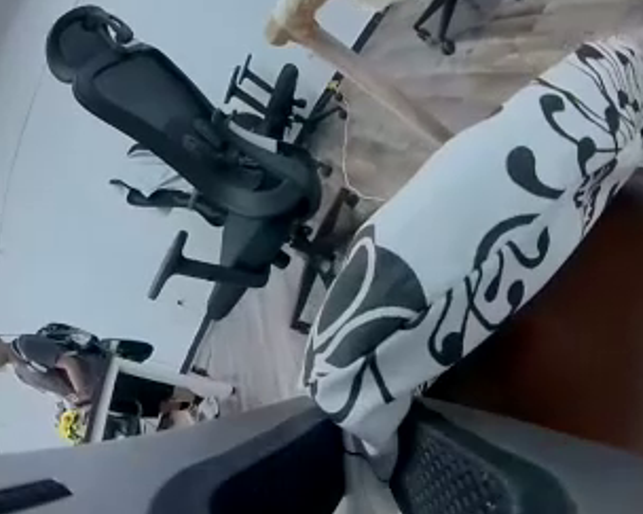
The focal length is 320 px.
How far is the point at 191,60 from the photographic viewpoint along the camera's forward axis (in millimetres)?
2148

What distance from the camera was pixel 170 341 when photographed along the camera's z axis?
10.471 feet

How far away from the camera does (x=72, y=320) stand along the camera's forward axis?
284.5 cm

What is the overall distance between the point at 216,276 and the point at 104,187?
2.229 meters

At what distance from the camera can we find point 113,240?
263.7 cm

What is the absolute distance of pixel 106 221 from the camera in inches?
100.50

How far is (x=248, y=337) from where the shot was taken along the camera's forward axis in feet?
6.649

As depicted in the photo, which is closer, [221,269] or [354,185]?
[221,269]

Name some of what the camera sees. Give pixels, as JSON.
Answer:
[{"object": "cushion", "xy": [504, 242]}]

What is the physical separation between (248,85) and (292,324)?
186.2 cm

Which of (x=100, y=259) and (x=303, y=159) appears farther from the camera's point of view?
(x=100, y=259)

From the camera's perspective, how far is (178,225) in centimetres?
272.8

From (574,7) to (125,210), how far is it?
315.7 cm

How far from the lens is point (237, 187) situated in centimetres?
83.9

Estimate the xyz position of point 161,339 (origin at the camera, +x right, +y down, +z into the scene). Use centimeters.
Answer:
(-164.8, 85.3, 316.1)

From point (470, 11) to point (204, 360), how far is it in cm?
324.3

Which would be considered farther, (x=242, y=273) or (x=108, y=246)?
(x=108, y=246)

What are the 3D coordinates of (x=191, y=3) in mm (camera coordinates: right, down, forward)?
(-1025, -1855, 1936)
